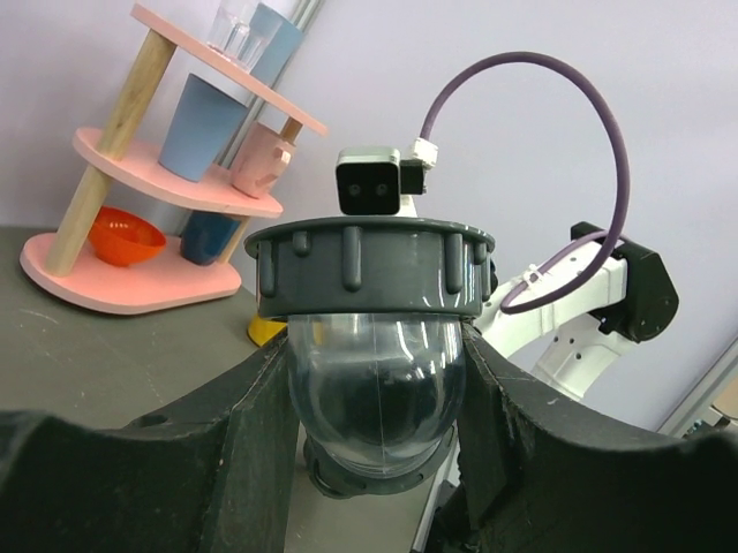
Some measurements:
**Estimate the true distance between the spot at <53, 52> and the spot at <703, 184>.
(A) 99 cm
(B) 234 cm
(C) 152 cm**
A

**Give the depth of the spot at <373, 372> relative to the camera.
(A) 3 cm
(B) 6 cm
(C) 10 cm**
C

**From where this photo was taken, how far away is the spot at <344, 139>?
(A) 91 cm
(B) 190 cm
(C) 398 cm**
A

**what is distance of the spot at <159, 98> to the camera
(A) 122 cm
(B) 76 cm**
B

